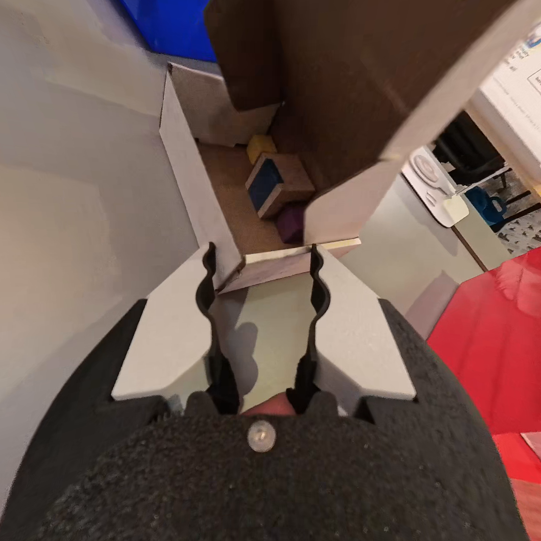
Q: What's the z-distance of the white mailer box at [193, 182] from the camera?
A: ~16.0 cm
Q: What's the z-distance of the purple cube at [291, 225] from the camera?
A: ~20.4 cm
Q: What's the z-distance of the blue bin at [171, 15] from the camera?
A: ~22.2 cm
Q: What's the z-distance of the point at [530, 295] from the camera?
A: ~19.9 cm
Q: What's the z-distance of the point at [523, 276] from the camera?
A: ~23.6 cm
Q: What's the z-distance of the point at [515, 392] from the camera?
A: ~13.0 cm
